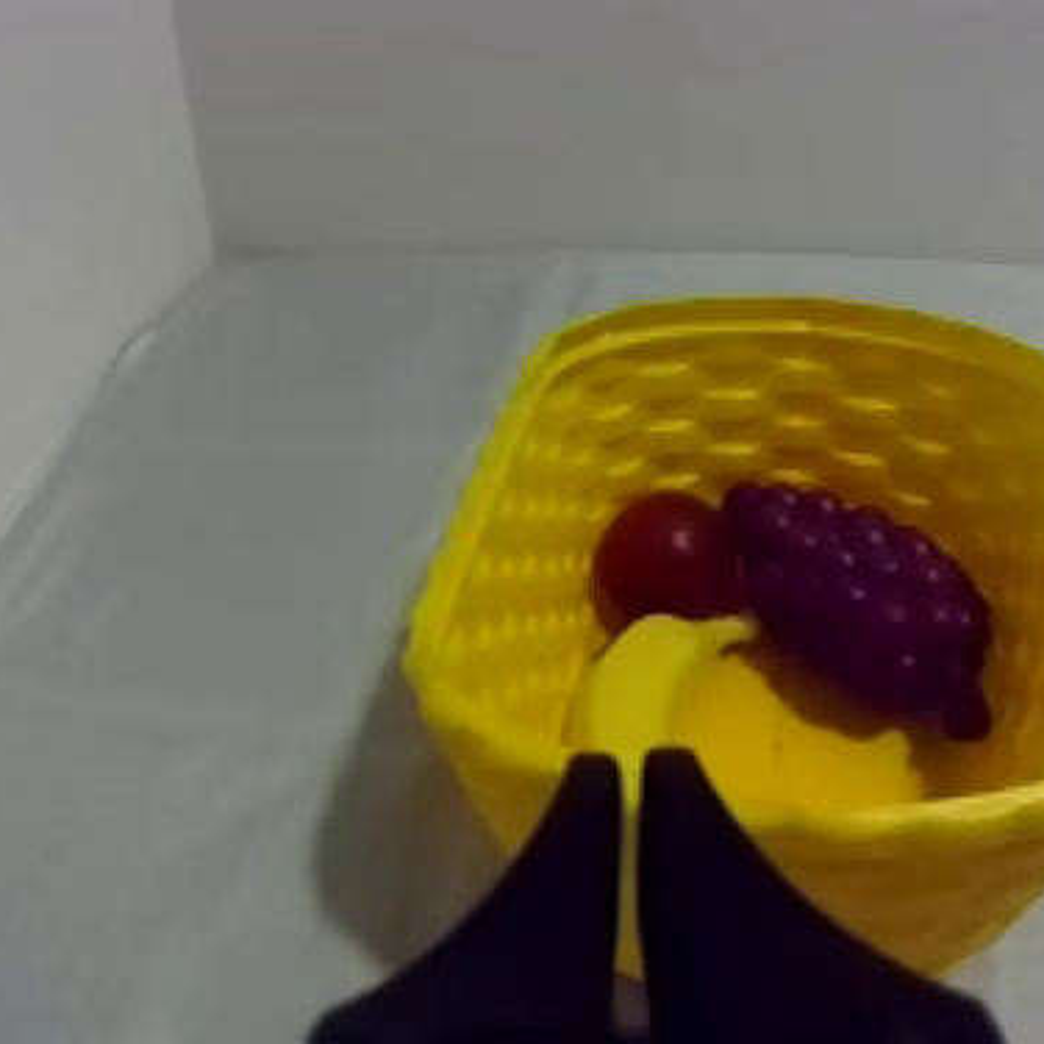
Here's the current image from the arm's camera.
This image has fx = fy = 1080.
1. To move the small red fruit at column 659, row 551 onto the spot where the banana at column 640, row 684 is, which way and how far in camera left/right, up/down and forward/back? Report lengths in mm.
8 mm left, 42 mm down and 37 mm back
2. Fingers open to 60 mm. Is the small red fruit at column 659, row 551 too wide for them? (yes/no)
No
